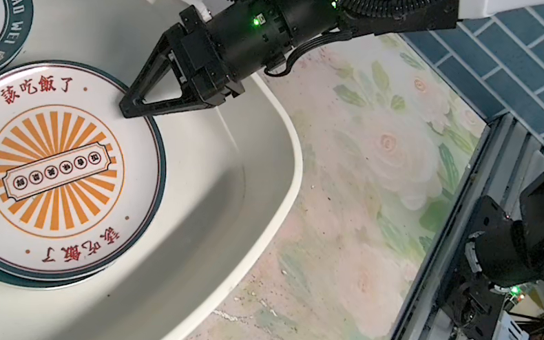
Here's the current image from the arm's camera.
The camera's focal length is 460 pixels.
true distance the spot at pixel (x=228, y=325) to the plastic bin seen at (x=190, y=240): 7.7cm.
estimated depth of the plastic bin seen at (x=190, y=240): 43.3cm.
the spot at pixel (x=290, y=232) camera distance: 51.1cm.
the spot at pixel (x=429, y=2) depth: 31.7cm.
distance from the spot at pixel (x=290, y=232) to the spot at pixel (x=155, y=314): 18.6cm.
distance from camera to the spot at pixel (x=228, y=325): 43.1cm.
